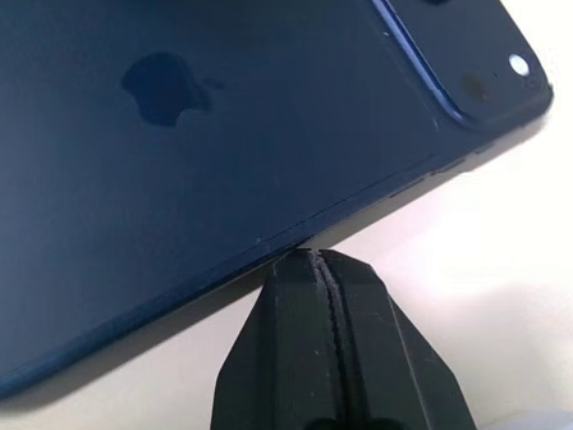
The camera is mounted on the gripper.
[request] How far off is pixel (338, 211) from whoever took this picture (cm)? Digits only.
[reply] 10.2
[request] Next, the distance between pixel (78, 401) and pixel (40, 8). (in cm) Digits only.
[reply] 7.3
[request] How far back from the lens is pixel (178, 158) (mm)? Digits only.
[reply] 93
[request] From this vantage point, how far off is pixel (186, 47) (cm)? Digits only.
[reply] 10.2
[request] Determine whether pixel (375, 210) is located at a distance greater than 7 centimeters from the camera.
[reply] Yes.
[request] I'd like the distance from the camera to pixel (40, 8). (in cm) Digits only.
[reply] 9.4
